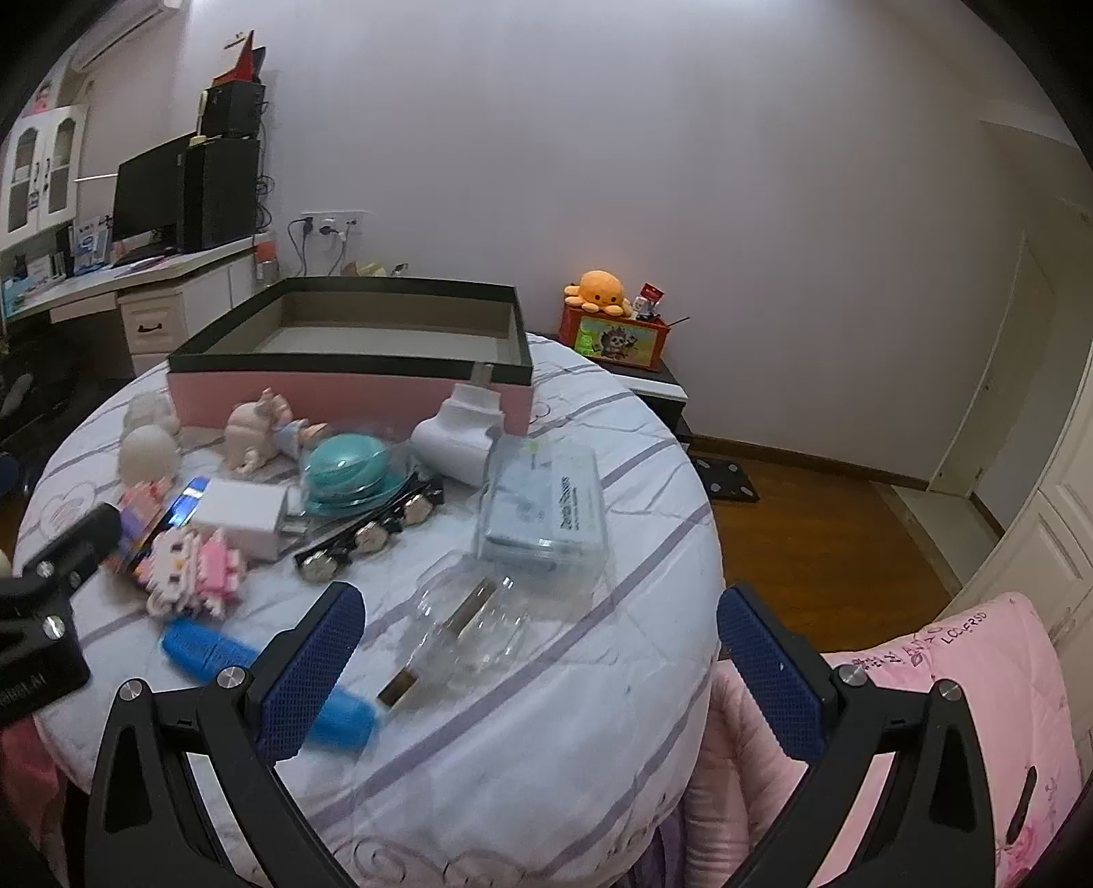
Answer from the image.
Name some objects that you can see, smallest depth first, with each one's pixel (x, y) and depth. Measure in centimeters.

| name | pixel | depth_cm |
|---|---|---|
| clear plastic packaging | [469, 620] | 16.7 |
| small white box | [250, 515] | 17.5 |
| clear plastic packaging | [541, 518] | 20.5 |
| teal round container | [350, 465] | 21.0 |
| black hair clip | [417, 498] | 21.6 |
| white plastic device | [457, 443] | 22.9 |
| pink cardboard box | [380, 356] | 24.4 |
| orange octopus plush | [596, 291] | 118.5 |

